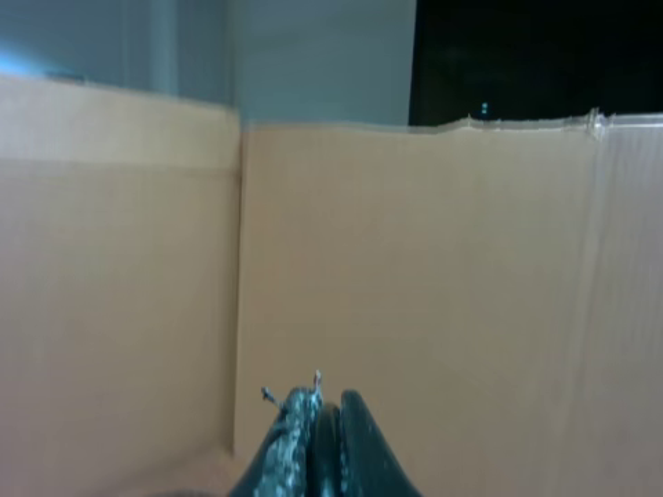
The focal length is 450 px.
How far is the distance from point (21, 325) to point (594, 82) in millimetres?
2104

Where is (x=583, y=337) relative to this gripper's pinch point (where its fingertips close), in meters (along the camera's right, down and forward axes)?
(0.273, 0.062, 0.386)

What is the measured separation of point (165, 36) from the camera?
2586mm

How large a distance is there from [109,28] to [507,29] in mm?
2033

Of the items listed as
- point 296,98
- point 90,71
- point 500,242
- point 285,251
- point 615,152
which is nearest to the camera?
point 615,152

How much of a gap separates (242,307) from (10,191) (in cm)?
49.6

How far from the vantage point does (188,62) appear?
269.5 centimetres

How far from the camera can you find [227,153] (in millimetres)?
1068

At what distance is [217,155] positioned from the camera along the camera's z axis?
3.452 feet

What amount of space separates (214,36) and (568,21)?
6.546ft

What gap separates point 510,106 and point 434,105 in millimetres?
395

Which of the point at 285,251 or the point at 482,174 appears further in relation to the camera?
the point at 285,251

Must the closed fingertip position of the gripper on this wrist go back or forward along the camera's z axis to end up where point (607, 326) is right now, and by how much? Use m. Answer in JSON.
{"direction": "forward", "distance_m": 0.369}

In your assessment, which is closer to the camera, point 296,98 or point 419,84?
point 419,84

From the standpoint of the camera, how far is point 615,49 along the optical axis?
5.796ft

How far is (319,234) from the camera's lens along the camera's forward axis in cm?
81.2

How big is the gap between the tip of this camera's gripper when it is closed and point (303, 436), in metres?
0.026

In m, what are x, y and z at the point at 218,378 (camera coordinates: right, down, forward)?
(-0.275, 0.319, 1.099)

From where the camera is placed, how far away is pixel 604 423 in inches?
18.60

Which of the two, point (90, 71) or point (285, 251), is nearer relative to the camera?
point (285, 251)

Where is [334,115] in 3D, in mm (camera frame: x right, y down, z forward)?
(20, -752, 2525)

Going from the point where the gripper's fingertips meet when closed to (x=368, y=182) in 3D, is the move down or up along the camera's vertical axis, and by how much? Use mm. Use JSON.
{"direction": "up", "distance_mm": 139}

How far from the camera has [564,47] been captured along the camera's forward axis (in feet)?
6.199

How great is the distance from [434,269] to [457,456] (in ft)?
0.852

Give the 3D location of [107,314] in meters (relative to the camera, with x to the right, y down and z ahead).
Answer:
(-0.457, 0.134, 0.915)

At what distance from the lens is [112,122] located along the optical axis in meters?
0.893

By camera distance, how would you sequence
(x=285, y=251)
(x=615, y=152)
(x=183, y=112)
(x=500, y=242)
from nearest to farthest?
(x=615, y=152), (x=500, y=242), (x=285, y=251), (x=183, y=112)
